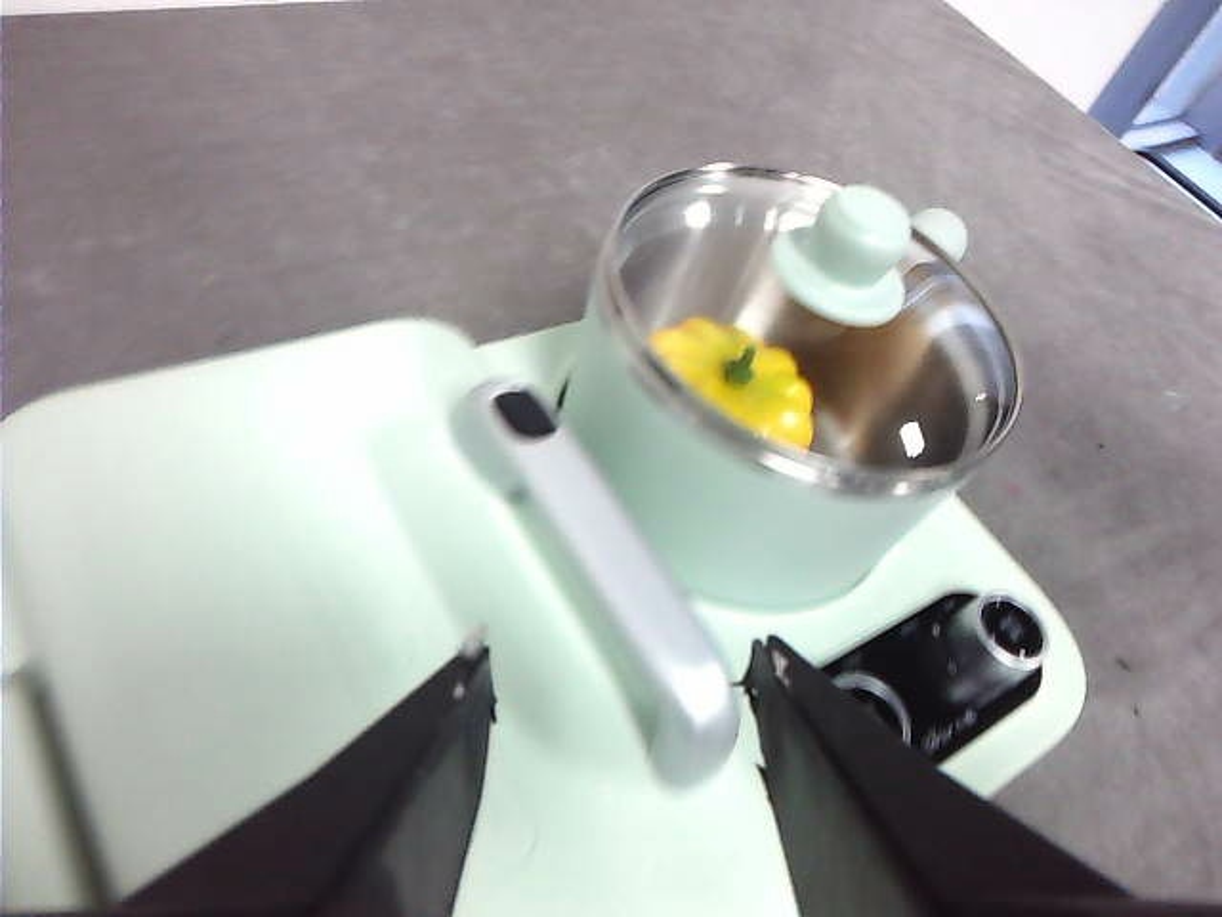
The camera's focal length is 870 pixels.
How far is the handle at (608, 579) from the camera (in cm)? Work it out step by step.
True span: about 13.4 cm
Edge pixels: (491, 383), (719, 765)
Span in the image = sqrt((719 - 491)^2 + (765 - 383)^2) = 445 px
Distance = focal length * true span / span in the image = 870 * 13.4 / 445 = 26.2 cm
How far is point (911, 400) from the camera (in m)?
0.36
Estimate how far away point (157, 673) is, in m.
0.23
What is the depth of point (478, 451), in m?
0.29
